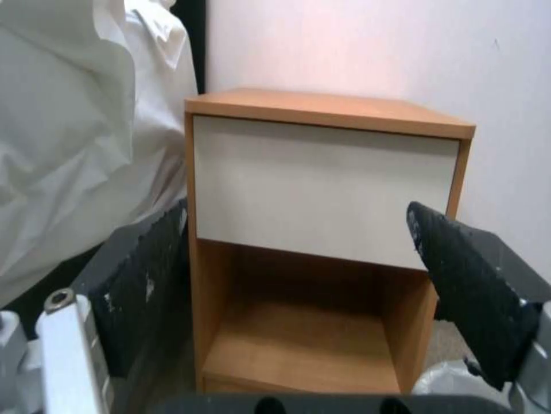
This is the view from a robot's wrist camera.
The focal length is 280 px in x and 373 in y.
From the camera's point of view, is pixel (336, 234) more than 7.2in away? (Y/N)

Y

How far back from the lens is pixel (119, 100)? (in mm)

246mm

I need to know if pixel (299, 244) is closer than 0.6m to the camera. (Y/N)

Y

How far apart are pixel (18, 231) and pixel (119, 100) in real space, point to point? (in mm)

108mm

